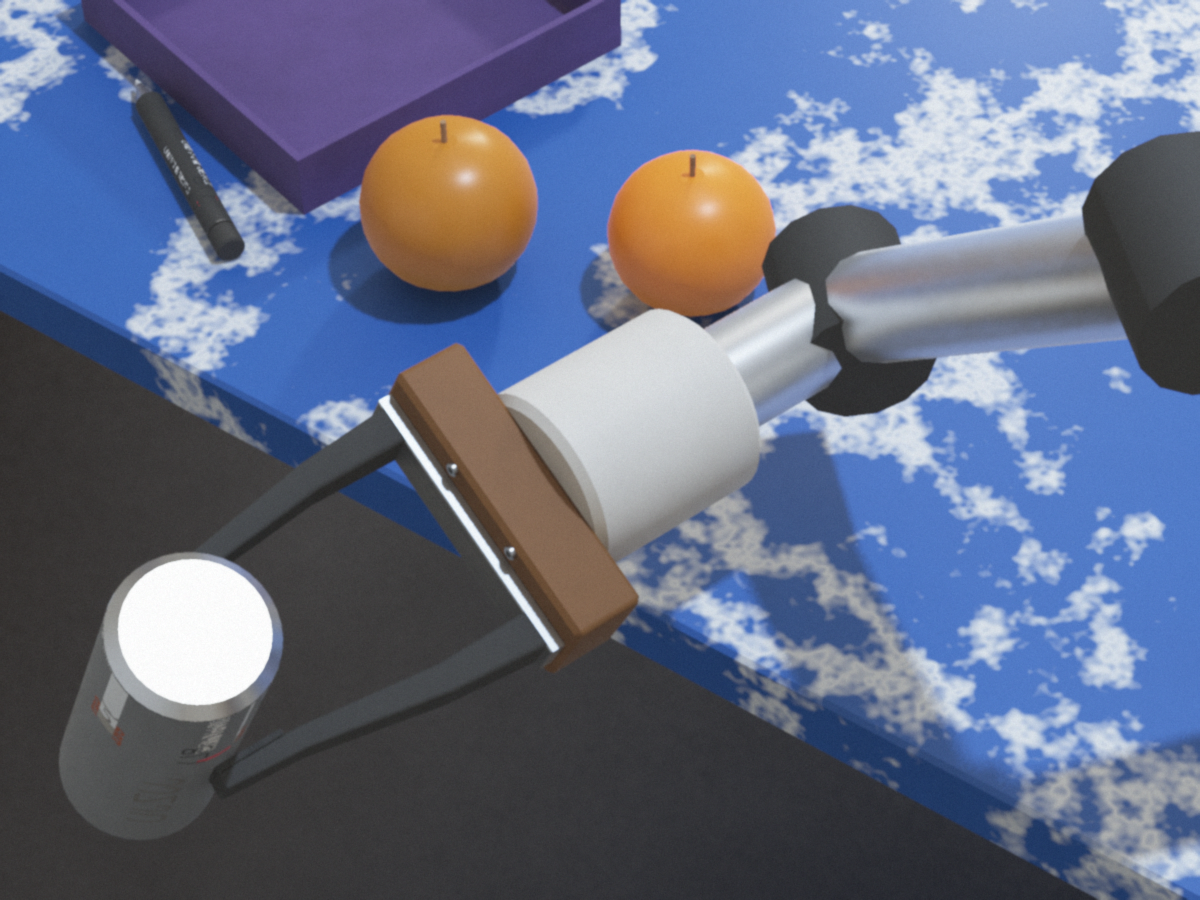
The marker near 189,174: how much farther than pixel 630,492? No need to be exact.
26 cm.
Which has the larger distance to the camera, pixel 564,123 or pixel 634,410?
Pixel 564,123.
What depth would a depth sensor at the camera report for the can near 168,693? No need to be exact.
81 cm.
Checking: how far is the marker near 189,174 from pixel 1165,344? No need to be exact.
52 cm.
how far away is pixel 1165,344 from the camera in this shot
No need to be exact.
79 cm.
